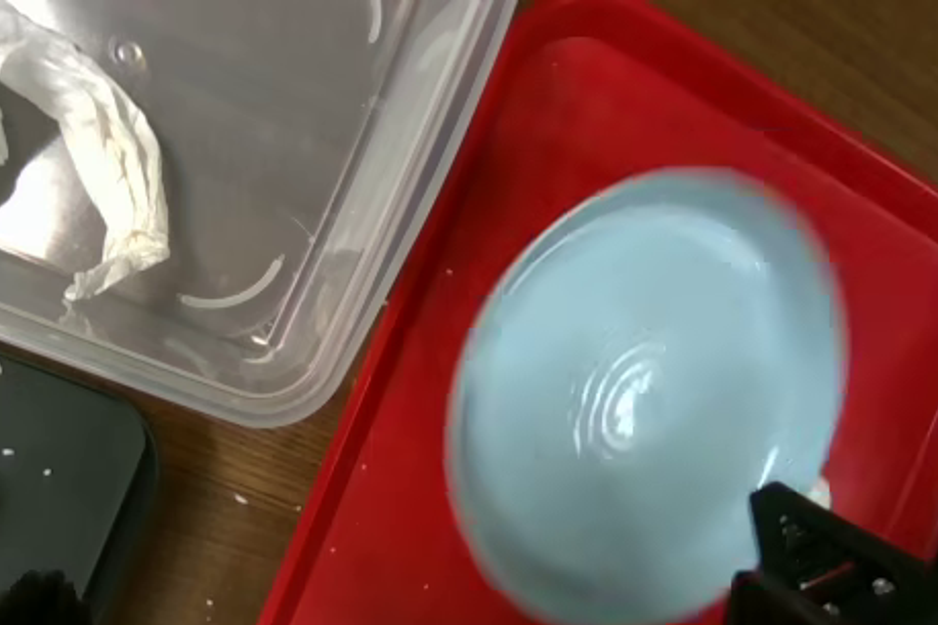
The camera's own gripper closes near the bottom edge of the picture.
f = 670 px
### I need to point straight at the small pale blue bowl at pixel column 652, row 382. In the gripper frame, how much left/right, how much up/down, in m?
right by 0.108 m, then down by 0.059 m

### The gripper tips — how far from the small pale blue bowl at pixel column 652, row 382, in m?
0.224 m

